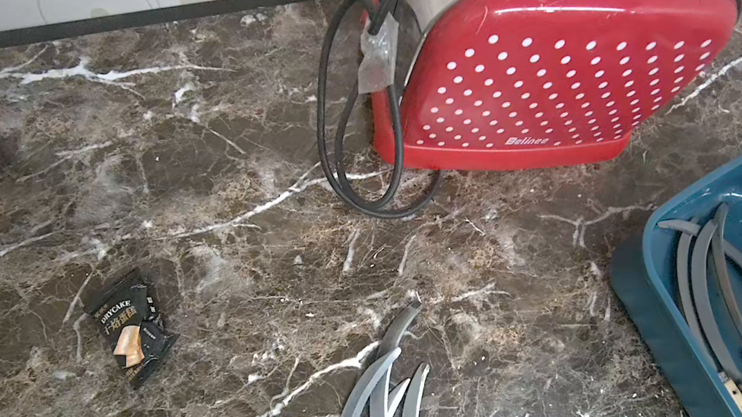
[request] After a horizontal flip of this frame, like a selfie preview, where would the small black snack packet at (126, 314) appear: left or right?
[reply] right
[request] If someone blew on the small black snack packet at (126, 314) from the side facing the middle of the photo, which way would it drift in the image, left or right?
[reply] left
